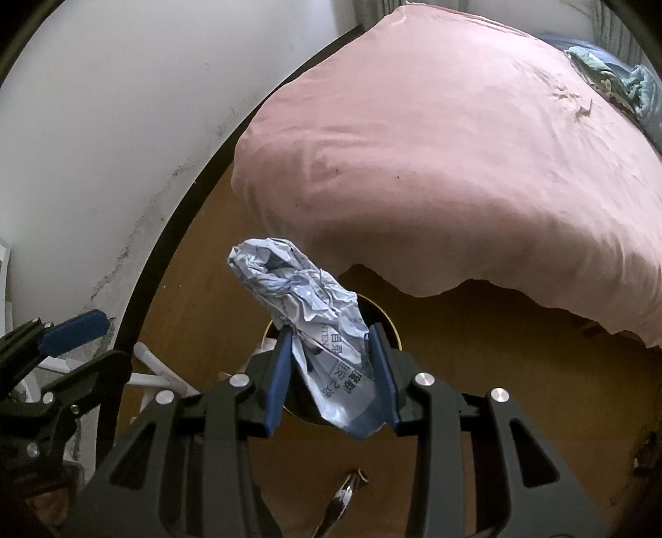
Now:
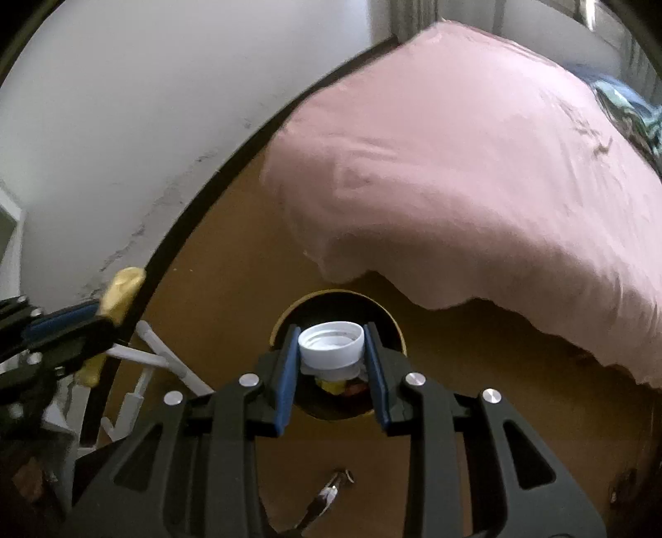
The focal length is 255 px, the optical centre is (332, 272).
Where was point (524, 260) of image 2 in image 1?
[516, 234]
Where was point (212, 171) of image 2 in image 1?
[189, 184]
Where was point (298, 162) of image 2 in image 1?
[265, 162]
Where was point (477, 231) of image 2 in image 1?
[460, 209]
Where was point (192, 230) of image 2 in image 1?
[176, 245]
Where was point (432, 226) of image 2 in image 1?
[411, 210]
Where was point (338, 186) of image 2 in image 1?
[307, 181]
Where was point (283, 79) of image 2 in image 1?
[250, 82]
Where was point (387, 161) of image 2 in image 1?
[357, 147]
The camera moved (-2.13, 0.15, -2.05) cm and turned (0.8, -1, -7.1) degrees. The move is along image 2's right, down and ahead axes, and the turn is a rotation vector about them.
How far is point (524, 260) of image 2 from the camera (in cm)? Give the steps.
In image 1: (516, 234)
Lens distortion: too large to triangulate
Depth: about 27.5 cm
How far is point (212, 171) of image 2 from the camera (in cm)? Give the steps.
In image 1: (189, 184)
Lens distortion: too large to triangulate
Depth: about 89.6 cm
